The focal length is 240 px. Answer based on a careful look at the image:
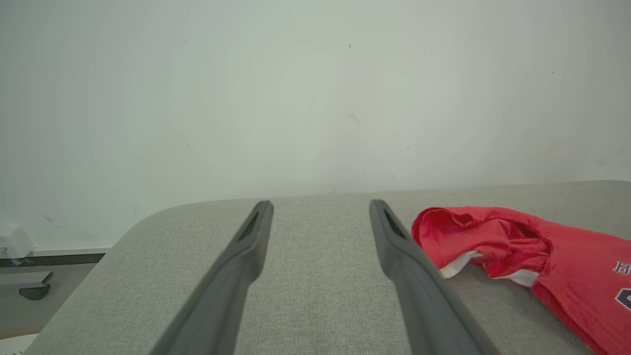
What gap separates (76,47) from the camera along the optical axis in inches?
19.60

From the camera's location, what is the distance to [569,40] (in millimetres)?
588

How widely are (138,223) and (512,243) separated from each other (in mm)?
511

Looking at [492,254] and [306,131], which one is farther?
[306,131]

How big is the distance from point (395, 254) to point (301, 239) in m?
0.244

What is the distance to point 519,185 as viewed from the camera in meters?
0.455

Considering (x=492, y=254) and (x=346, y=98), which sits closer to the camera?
(x=492, y=254)

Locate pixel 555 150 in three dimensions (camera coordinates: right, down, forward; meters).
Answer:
(0.745, -0.063, 0.732)

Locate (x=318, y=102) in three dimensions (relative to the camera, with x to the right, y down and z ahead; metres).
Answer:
(0.007, -0.166, 0.598)

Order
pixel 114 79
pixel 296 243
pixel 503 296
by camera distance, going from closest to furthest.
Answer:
pixel 503 296 → pixel 296 243 → pixel 114 79

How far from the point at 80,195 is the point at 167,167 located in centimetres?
27.2

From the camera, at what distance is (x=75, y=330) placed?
0.722 ft

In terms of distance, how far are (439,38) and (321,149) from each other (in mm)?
382

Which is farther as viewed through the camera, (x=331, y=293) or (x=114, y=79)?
(x=114, y=79)

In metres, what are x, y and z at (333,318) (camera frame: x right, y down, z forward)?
(0.015, 0.128, 0.210)

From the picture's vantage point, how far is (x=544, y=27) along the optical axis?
1.869ft

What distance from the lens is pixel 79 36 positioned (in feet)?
1.608

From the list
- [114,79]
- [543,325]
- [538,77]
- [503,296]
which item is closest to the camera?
[543,325]

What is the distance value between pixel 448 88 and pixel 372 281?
565mm

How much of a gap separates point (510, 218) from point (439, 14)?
502 millimetres

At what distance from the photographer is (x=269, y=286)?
0.243 metres

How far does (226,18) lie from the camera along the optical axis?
1.663 ft

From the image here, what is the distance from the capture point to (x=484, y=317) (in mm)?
205
